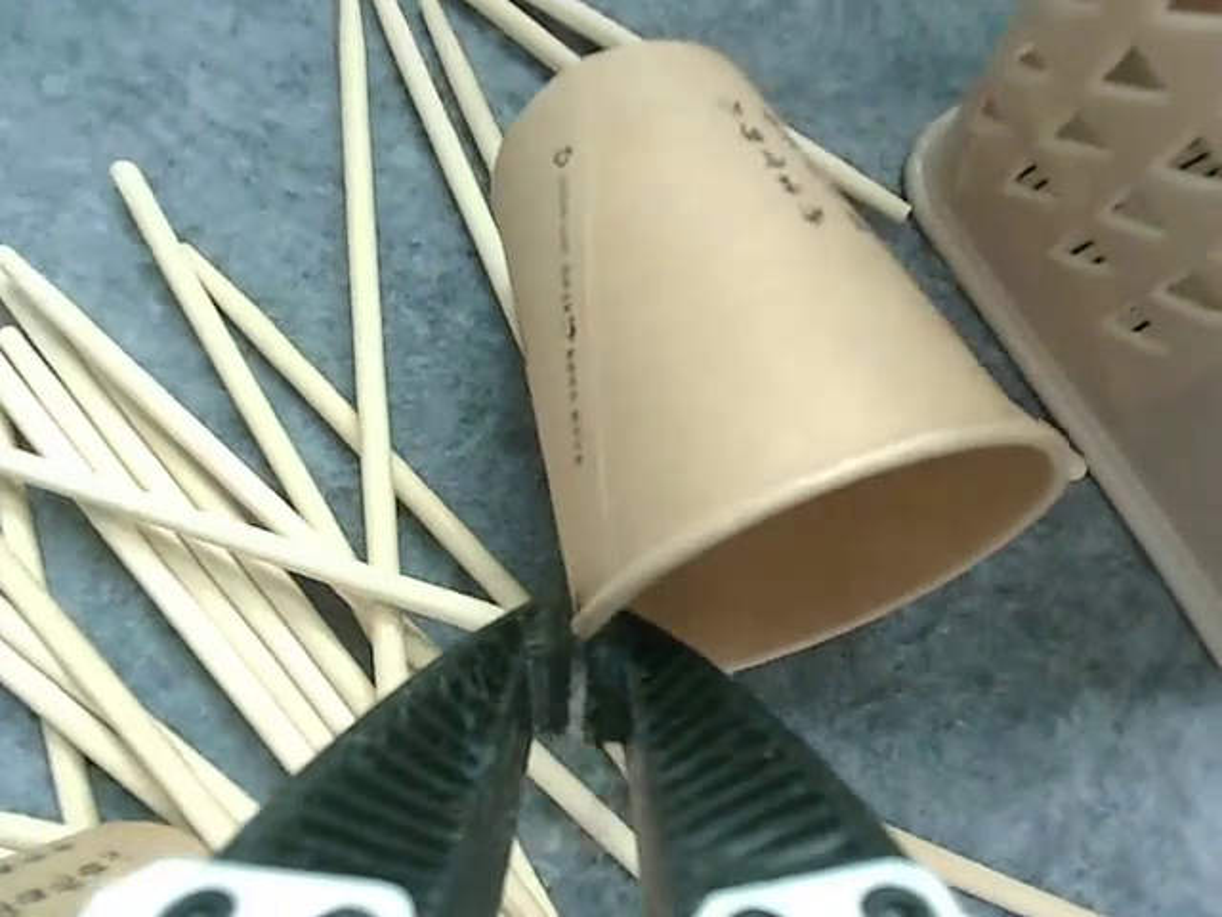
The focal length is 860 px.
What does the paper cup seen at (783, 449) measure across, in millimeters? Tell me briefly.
The paper cup seen at (783, 449) measures 59 millimeters across.
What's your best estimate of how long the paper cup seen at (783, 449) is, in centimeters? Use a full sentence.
Lengthwise, the paper cup seen at (783, 449) comes in at around 10.0 centimeters.
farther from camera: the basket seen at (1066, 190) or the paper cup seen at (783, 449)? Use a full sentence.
Given the basket seen at (1066, 190) and the paper cup seen at (783, 449), the farther one from the lens is the basket.
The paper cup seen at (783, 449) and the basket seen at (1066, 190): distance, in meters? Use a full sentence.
A straight line from the paper cup seen at (783, 449) to the basket seen at (1066, 190) would be 0.088 meters long.
